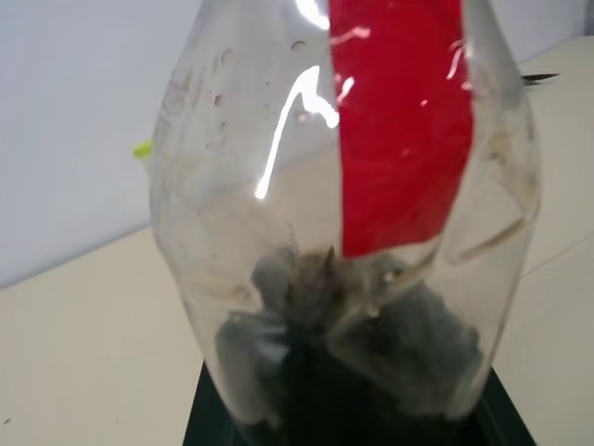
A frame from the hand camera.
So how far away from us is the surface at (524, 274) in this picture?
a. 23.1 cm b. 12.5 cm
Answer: a
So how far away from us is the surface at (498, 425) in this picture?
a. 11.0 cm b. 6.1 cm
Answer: b
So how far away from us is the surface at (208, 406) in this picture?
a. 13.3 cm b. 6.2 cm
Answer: b
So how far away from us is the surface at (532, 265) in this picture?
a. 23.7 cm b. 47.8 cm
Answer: a
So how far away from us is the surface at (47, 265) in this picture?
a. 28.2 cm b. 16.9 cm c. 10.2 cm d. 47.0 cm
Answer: d
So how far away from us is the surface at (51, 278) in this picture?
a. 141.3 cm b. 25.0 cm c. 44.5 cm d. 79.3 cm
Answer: c
